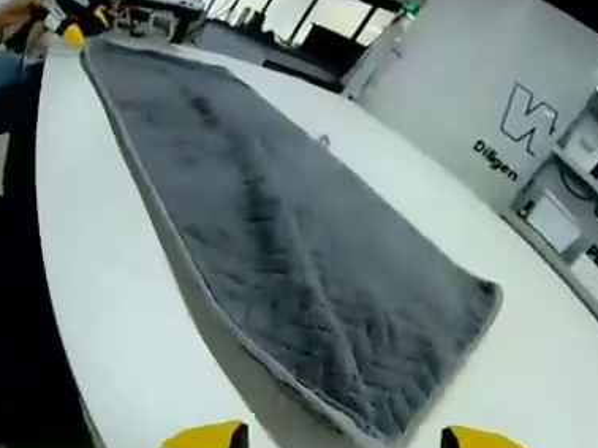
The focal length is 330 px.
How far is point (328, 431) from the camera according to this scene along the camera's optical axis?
0.441 ft

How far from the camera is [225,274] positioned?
188 millimetres

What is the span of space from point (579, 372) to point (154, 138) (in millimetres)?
629

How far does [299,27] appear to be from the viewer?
417.5 cm

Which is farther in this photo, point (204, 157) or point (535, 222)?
point (535, 222)

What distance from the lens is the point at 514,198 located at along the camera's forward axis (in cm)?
227.3

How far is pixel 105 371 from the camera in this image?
114mm

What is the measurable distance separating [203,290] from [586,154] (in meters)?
2.425

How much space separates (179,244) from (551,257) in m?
2.332

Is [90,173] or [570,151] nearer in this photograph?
[90,173]

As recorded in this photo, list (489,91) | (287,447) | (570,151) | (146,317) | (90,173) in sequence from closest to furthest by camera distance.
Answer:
1. (287,447)
2. (146,317)
3. (90,173)
4. (570,151)
5. (489,91)

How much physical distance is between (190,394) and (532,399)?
0.302 m

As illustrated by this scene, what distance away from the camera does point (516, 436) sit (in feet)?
0.583

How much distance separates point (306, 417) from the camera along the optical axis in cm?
13.7

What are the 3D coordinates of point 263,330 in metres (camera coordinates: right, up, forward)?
(-0.019, -0.054, 0.167)

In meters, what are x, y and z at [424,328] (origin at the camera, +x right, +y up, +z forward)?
(0.094, -0.077, 0.230)

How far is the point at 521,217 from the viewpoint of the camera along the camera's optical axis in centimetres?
194.0

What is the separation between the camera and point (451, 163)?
8.594ft

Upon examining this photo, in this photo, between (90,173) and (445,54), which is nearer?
(90,173)

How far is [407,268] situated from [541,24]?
10.044 ft

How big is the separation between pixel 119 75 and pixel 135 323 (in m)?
0.402

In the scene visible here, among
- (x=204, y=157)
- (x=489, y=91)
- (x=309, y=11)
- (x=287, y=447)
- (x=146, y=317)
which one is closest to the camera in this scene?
(x=287, y=447)

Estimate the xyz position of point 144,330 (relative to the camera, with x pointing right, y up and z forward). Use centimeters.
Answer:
(-7.4, -4.7, 14.0)
